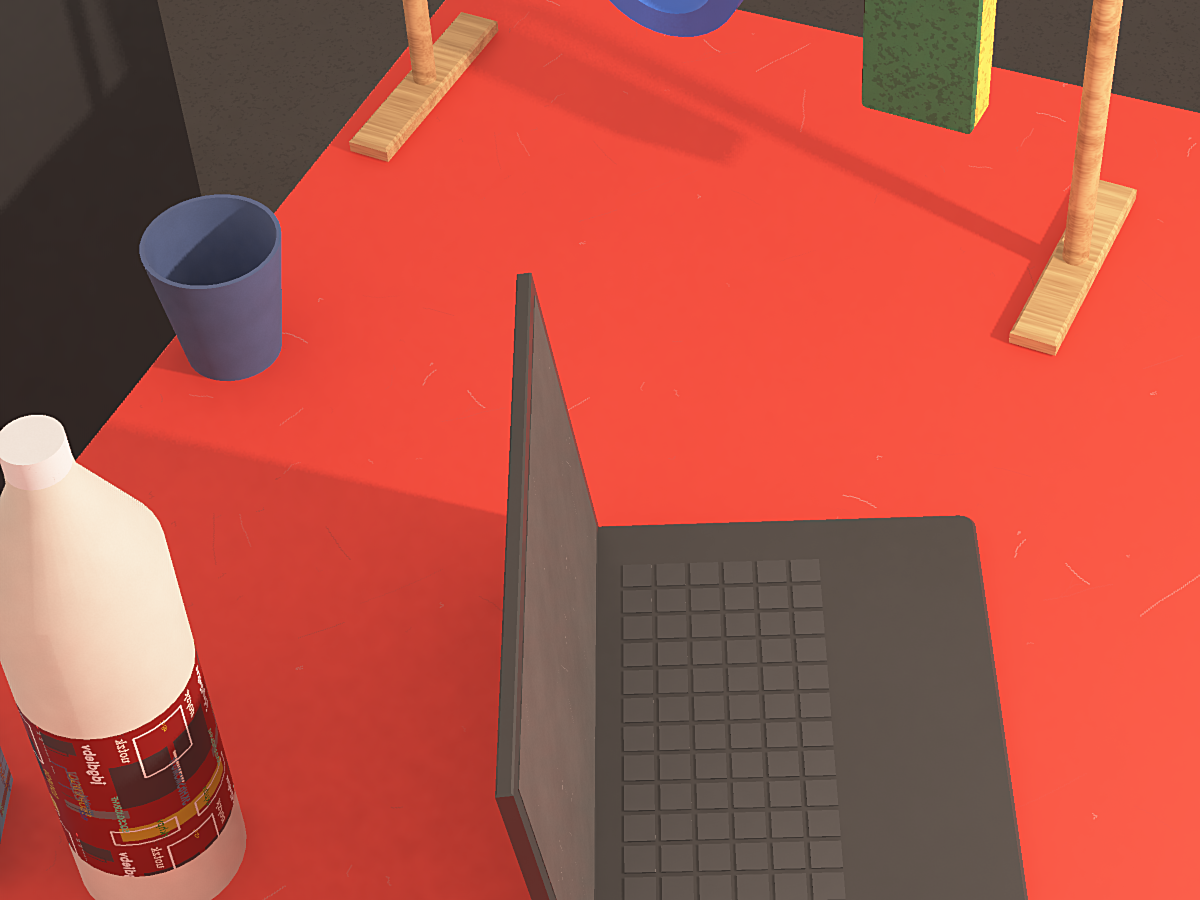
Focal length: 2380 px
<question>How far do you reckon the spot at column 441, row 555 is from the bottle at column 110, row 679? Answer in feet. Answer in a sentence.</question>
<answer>The real-world distance between the spot at column 441, row 555 and the bottle at column 110, row 679 is approximately 1.1 feet.</answer>
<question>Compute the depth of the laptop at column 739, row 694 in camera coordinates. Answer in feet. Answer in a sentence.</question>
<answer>Judging by eye, the laptop at column 739, row 694 is 4.2 feet from the camera.</answer>
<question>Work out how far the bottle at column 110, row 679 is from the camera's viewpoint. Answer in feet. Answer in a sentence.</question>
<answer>The estimated depth of the bottle at column 110, row 679 from the camera is 3.5 feet.</answer>
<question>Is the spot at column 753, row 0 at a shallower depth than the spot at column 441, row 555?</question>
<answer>No</answer>
